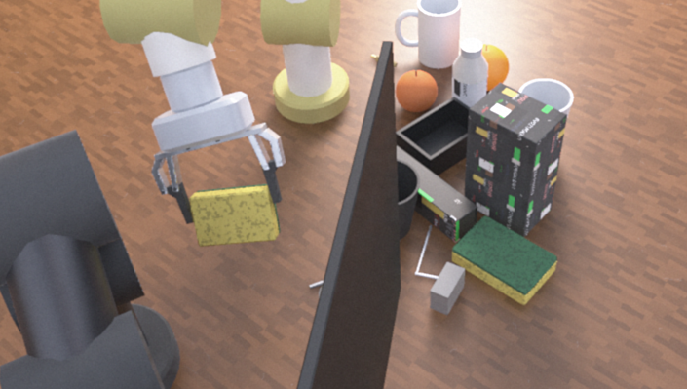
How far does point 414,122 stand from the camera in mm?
1164

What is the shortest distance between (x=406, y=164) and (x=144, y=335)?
1.258 feet

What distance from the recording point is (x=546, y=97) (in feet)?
3.70

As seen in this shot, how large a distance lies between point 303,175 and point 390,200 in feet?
1.56

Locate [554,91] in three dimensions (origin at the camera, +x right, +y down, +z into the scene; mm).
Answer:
(286, -140, 1114)

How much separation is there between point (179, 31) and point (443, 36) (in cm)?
55.6

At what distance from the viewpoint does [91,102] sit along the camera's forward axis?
1310mm

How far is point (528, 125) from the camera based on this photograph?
960mm

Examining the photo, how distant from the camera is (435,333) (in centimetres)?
97.6

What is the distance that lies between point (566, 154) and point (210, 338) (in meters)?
0.55

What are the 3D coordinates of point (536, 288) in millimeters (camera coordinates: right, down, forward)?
(233, 113, 997)

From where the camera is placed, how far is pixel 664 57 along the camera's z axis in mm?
1286

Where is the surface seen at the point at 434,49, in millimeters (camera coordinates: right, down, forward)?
(141, -226, 1279)

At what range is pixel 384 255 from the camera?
0.70 m

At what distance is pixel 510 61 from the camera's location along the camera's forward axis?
1304 millimetres

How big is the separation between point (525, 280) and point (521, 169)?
133mm

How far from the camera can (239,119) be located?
84.1 centimetres

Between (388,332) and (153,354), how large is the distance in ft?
1.02
